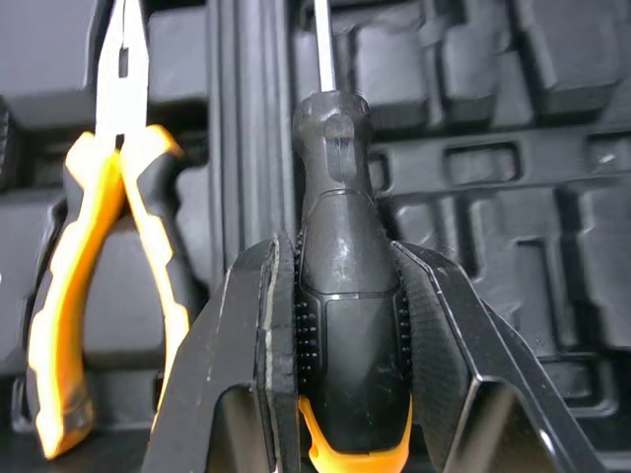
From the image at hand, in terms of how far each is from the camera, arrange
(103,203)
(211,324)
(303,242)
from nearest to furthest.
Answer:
(211,324) → (303,242) → (103,203)

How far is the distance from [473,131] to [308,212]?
0.066 metres

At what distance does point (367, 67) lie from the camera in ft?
0.379

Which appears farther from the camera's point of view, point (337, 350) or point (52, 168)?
point (52, 168)

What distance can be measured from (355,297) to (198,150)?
0.277 ft

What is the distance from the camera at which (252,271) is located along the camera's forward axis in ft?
0.244

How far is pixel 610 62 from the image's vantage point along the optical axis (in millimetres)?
107

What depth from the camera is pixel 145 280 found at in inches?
4.66

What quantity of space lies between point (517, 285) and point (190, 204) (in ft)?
0.328

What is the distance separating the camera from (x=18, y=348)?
0.380 feet

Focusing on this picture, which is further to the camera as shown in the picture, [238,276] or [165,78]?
[165,78]

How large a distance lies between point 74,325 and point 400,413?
0.099 m

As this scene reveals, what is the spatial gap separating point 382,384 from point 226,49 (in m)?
0.107

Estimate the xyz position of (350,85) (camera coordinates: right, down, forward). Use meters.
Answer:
(0.011, -0.046, 0.117)

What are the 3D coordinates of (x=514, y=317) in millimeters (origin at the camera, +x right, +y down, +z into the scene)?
(58, 24, 112)

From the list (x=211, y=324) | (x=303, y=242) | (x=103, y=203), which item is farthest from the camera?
(x=103, y=203)

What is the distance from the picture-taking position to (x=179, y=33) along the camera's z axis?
0.124 meters

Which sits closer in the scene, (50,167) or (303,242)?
(303,242)

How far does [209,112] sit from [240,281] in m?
0.071

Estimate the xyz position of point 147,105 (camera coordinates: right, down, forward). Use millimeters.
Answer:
(-54, -41, 123)

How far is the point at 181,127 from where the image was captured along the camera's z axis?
0.129 meters

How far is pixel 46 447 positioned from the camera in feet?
0.354

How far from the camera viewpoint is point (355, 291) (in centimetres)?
7.3
